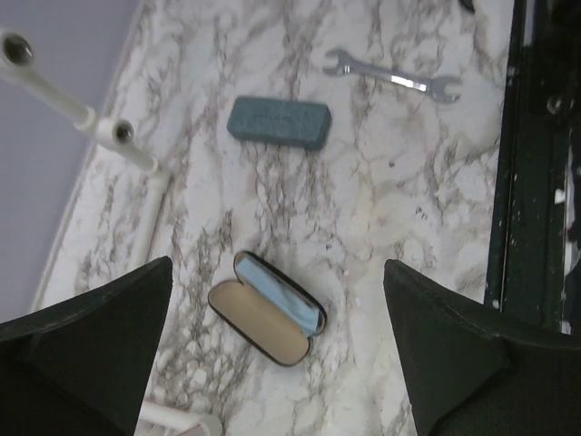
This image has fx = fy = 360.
Q: Which is further off, pixel (536, 117) or pixel (328, 24)?
A: Pixel (328, 24).
Q: Which one is more in the foreground, pixel (353, 139) or pixel (384, 320)?
A: Pixel (384, 320).
Q: Depth reading at pixel (440, 341)?
A: 9.3 cm.
